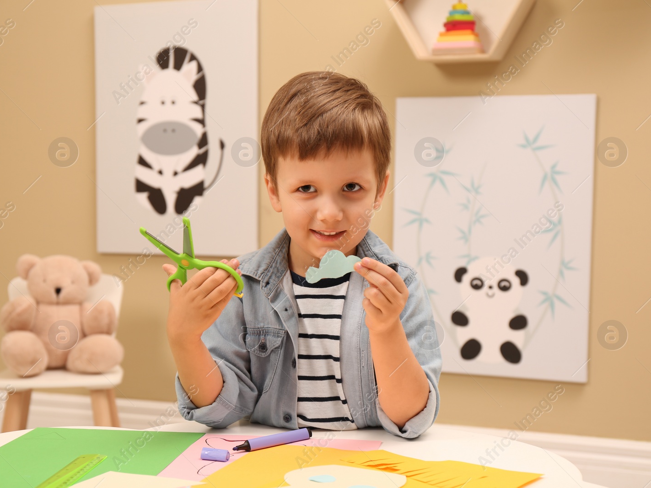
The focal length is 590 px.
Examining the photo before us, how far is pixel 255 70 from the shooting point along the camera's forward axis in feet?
6.54

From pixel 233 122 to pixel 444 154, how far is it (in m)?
0.72

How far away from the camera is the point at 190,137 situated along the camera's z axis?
206cm

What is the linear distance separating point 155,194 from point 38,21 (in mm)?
788

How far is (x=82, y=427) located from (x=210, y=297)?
266 mm

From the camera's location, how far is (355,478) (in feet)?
2.15

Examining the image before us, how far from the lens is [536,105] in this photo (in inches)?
70.5

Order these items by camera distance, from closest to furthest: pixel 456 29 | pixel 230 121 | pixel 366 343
1. pixel 366 343
2. pixel 456 29
3. pixel 230 121

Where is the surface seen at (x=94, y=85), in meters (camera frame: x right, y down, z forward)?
(-0.84, -0.57, 2.16)

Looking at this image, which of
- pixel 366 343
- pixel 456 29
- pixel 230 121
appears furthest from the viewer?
pixel 230 121

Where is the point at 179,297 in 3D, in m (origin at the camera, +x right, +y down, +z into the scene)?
(-0.19, 0.07, 0.77)

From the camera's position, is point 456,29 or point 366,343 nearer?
point 366,343

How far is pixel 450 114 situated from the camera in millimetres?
1849

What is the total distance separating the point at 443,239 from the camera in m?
1.88

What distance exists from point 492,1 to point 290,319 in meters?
1.29

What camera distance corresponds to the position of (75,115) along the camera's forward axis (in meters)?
2.19

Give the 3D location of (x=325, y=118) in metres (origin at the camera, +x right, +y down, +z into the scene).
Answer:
(0.00, -0.18, 0.85)

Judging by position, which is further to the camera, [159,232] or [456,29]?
[159,232]

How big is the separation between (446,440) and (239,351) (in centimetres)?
33

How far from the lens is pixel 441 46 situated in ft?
5.61

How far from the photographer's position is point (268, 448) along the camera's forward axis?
76cm

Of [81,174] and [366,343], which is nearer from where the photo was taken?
[366,343]

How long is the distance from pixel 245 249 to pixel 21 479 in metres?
1.40
